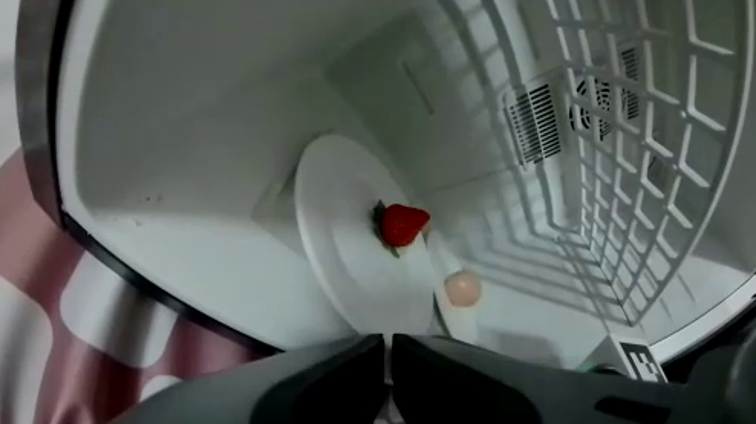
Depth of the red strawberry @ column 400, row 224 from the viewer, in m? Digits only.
0.159
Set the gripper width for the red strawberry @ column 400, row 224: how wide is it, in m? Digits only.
0.031
